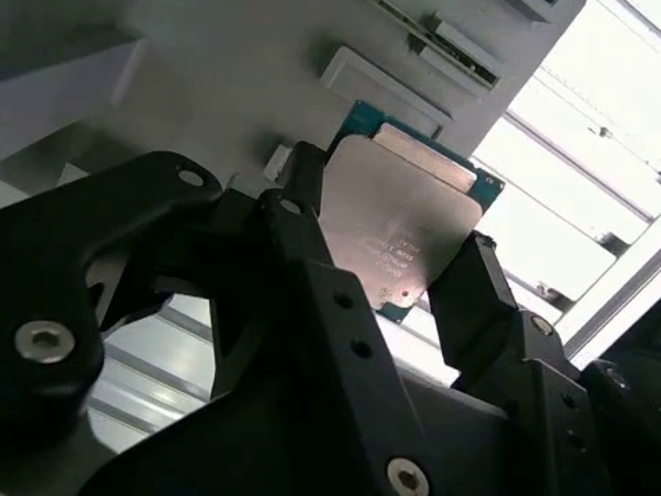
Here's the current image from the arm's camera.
Work out how far the flat metal-topped cpu at (402, 223) is from the camera's viewpoint.
The depth is 14.1 centimetres.
distance camera the spot at pixel (452, 45)
20.1 centimetres, roughly.
What depth does the camera see the spot at pixel (640, 83) at?
Somewhere near 23.3 centimetres.
Which object has the greater depth, the spot at pixel (150, 233) or the spot at pixel (64, 32)?
The spot at pixel (64, 32) is further.
How far away from the viewer does the spot at pixel (563, 175) sit?
Depth: 25.2 centimetres.
